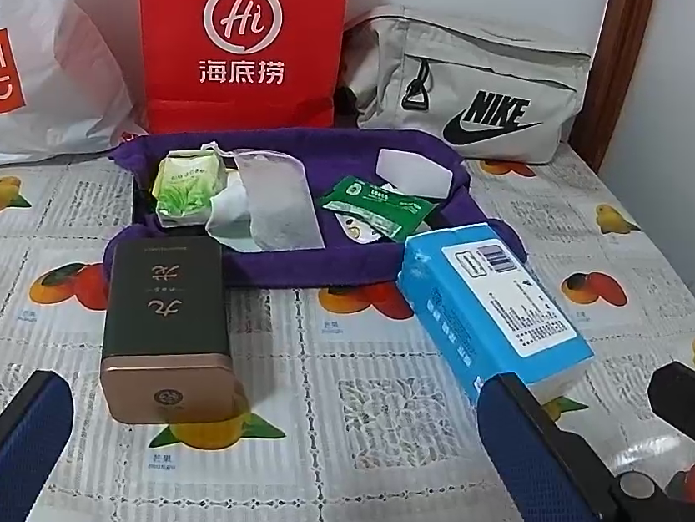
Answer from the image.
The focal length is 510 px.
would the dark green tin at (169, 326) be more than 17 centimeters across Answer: no
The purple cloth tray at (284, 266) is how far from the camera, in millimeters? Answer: 408 millimeters
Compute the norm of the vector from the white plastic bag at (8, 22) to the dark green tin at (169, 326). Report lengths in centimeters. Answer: 34.2 centimeters
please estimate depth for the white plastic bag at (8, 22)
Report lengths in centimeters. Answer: 41.6 centimeters
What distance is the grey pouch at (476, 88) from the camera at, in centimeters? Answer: 57.8 centimeters
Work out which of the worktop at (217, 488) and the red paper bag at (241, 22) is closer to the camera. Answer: the worktop
